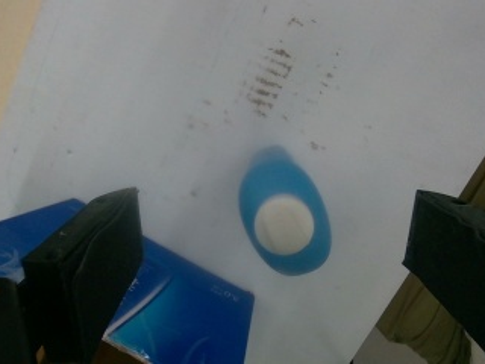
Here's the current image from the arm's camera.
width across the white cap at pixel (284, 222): 32 mm.
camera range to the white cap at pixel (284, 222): 176 mm.
